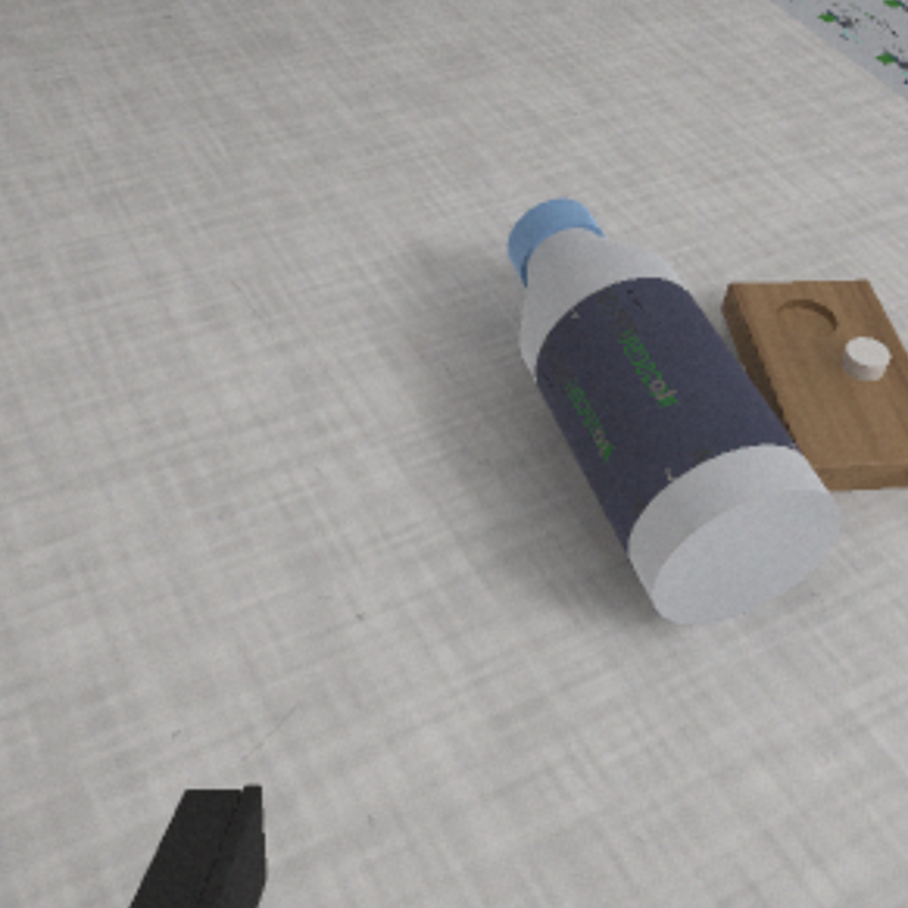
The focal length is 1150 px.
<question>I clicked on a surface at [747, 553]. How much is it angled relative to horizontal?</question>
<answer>Roughly 90 degrees.</answer>
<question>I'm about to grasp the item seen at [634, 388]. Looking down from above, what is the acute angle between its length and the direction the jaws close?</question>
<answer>Roughly 70 degrees.</answer>
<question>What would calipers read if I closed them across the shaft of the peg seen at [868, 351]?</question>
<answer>Roughly 1.4 centimeters.</answer>
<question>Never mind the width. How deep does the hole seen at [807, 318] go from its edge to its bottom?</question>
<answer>Roughly 0.4 centimeters.</answer>
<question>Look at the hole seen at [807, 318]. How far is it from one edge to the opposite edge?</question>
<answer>Roughly 2.0 centimeters.</answer>
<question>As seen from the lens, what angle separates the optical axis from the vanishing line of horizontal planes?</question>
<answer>Roughly 47 degrees.</answer>
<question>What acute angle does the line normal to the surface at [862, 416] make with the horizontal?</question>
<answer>Roughly 90 degrees.</answer>
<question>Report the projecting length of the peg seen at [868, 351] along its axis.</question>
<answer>Roughly 0.6 centimeters.</answer>
